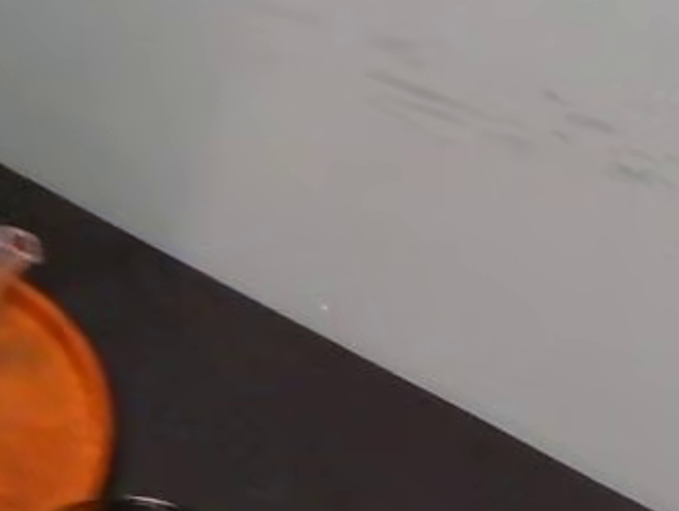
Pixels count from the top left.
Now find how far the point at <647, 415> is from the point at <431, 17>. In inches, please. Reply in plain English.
The Euclidean distance from the point at <431, 17> to the point at <647, 415> measures 9.6 in.
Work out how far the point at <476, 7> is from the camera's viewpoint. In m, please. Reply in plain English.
The z-distance from the camera to the point at <476, 7> is 0.421 m.
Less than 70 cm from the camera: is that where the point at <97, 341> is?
yes
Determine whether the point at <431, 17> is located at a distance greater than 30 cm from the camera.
yes
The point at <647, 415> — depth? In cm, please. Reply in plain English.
The point at <647, 415> has a depth from the camera of 42.5 cm.
